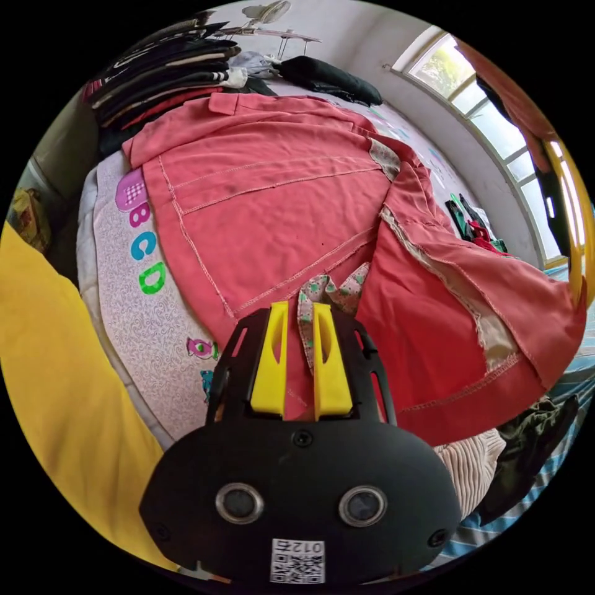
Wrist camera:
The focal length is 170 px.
camera to pixel column 227, row 242 distance pls
Roughly is fine.
19cm
camera to pixel column 364, row 202 distance pls
Roughly is fine.
28cm
camera to pixel column 154, row 354 distance pls
Roughly is fine.
15cm
camera to pixel column 175, row 229 distance pls
Roughly is fine.
17cm
camera to pixel column 204, row 304 distance pls
Roughly is fine.
17cm
camera to pixel column 164, row 408 distance pls
Roughly is fine.
14cm
Distance, pixel column 154, row 354 to pixel column 312, row 188? Roughly is fine.
32cm
